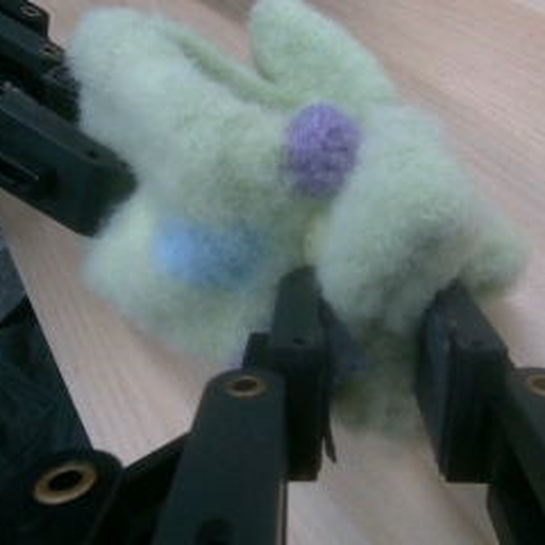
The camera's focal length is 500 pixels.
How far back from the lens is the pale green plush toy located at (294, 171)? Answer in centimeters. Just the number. 8.8
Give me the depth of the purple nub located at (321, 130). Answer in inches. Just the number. 3.4
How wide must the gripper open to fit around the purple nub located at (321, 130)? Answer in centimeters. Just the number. 1.2
